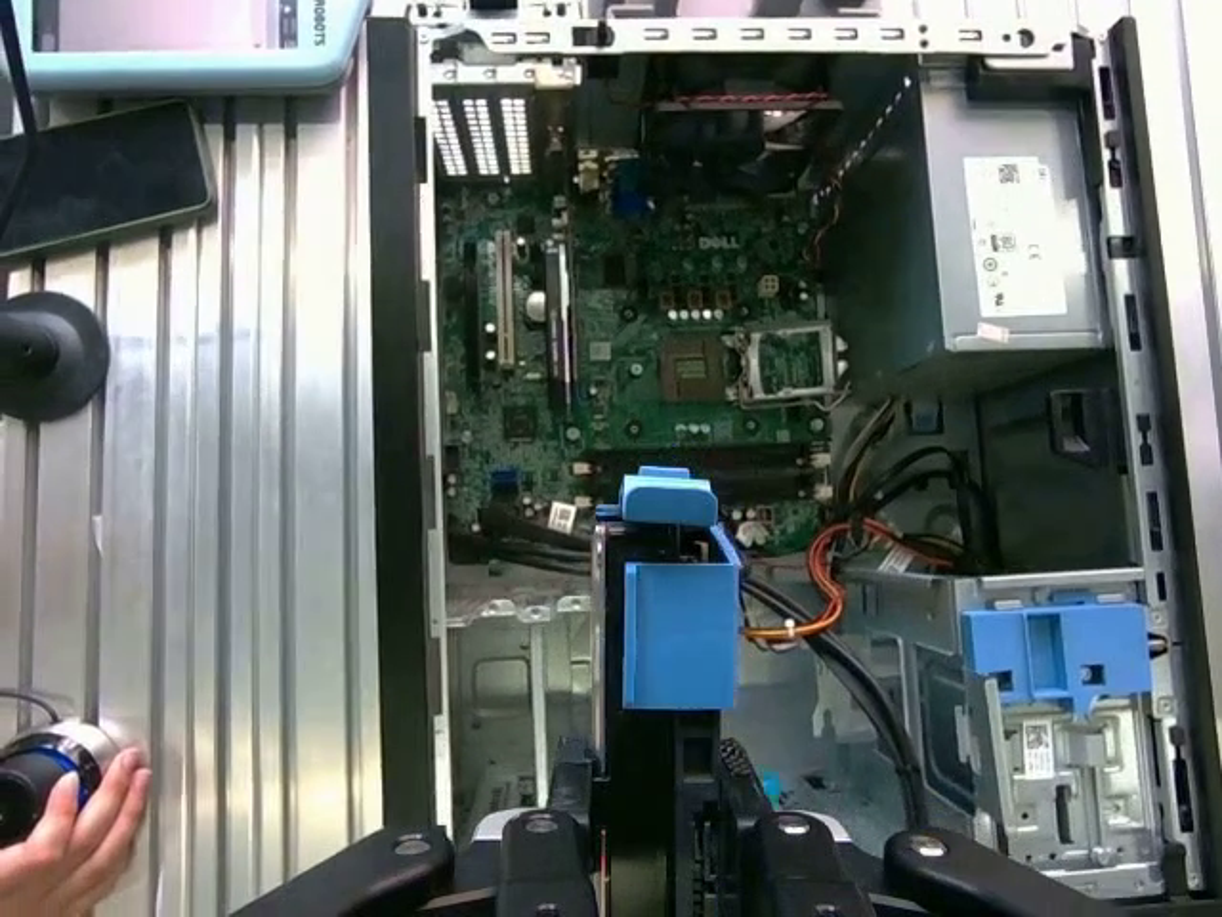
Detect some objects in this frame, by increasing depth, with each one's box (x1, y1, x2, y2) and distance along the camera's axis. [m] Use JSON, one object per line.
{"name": "grey power supply unit", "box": [827, 69, 1107, 392], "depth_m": 0.353}
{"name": "orange cable", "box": [743, 520, 949, 642], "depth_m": 0.441}
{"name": "black round stand base", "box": [0, 292, 111, 422], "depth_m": 0.466}
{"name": "light blue plastic tray", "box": [15, 0, 369, 94], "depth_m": 0.469}
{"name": "black smartphone", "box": [0, 101, 216, 262], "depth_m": 0.479}
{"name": "green computer motherboard", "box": [439, 185, 836, 554], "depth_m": 0.480}

